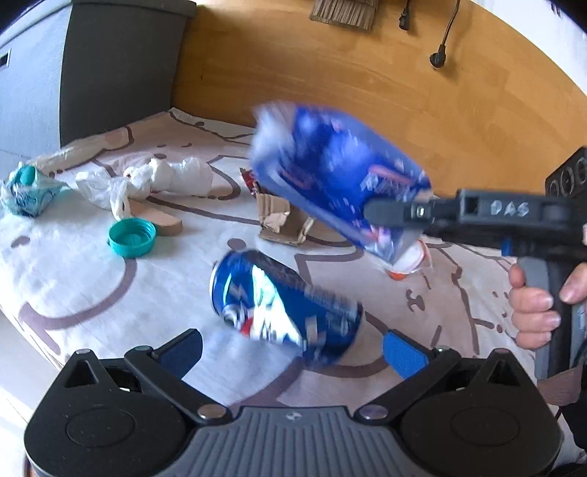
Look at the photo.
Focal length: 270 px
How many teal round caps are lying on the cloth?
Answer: Just one.
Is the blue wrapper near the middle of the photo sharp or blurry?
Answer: It is blurry, with smeared edges and printing.
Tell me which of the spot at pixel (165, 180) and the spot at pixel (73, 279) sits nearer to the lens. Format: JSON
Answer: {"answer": "spot at pixel (73, 279)"}
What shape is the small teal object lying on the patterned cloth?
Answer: It is round, like a short bottle cap.
